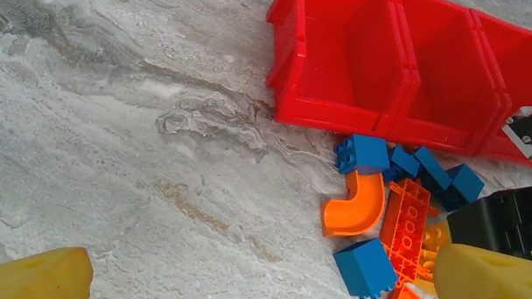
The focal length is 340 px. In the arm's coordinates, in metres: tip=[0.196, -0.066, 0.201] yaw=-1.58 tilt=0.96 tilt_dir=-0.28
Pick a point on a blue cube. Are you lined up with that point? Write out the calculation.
Blue cube: pixel (465, 189)
Going straight down, the gripper lands at: (170, 290)
Offset right in the picture: about 0.290 m
Offset up in the picture: about 0.100 m
Picture right, in the arm's axes = (cos(yaw), sin(yaw)) = (cos(-1.58), sin(-1.58)) = (-0.009, -1.000)
Picture up, in the arm's axes = (-sin(yaw), cos(yaw)) = (1.000, -0.009)
Move = offset right * picture right + offset up * picture up = 0.290 * (-0.009, -1.000) + 0.100 * (1.000, -0.009) = (0.097, -0.291) m
Target = tip + move = (0.196, -0.066) + (0.097, -0.291) = (0.293, -0.357) m
Distance to move = sqrt(0.097^2 + (-0.291)^2) = 0.307 m
Lined up (within 0.02 m)? 0.307 >= 0.02, so no
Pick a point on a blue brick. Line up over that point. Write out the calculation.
Blue brick: pixel (363, 263)
Going straight down, the gripper lands at: (170, 290)
Offset right in the picture: about 0.152 m
Offset up in the picture: about 0.021 m
Picture right, in the arm's axes = (cos(yaw), sin(yaw)) = (cos(-1.58), sin(-1.58)) = (-0.009, -1.000)
Picture up, in the arm's axes = (-sin(yaw), cos(yaw)) = (1.000, -0.009)
Move = offset right * picture right + offset up * picture up = 0.152 * (-0.009, -1.000) + 0.021 * (1.000, -0.009) = (0.020, -0.152) m
Target = tip + move = (0.196, -0.066) + (0.020, -0.152) = (0.216, -0.218) m
Distance to move = sqrt(0.020^2 + (-0.152)^2) = 0.153 m
Lined up before the move (within 0.02 m)? 0.153 >= 0.02, so no
